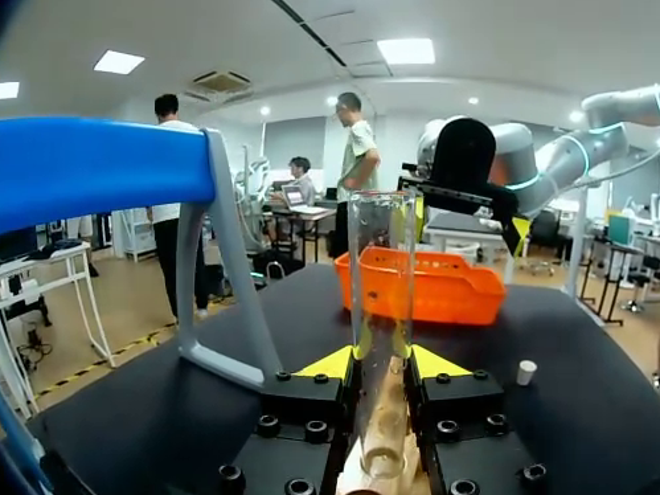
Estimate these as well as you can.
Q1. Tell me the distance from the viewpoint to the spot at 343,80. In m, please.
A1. It's roughly 3.553 m from the lens.

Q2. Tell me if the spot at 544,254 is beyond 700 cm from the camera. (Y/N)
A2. N

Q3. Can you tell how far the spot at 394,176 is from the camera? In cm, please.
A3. Somewhere near 510.4 cm.

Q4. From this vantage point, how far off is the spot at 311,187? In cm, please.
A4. Its depth is about 306.8 cm.

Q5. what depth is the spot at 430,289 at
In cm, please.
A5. About 41.8 cm from the camera.

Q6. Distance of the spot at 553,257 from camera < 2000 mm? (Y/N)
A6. N

